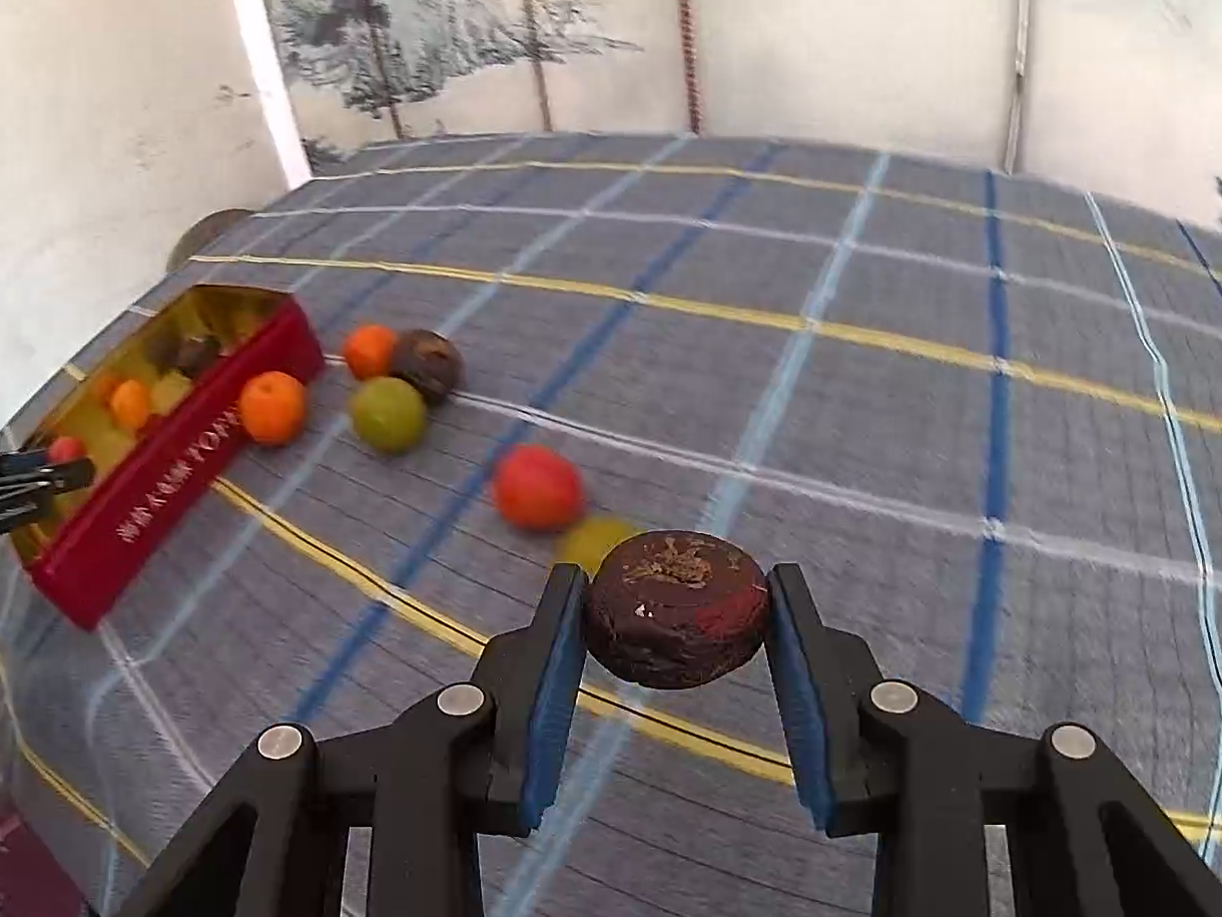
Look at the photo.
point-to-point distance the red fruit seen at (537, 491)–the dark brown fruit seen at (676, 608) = 5.3 in
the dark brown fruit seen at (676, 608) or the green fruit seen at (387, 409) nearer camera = the dark brown fruit
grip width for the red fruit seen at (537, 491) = 1.4 in
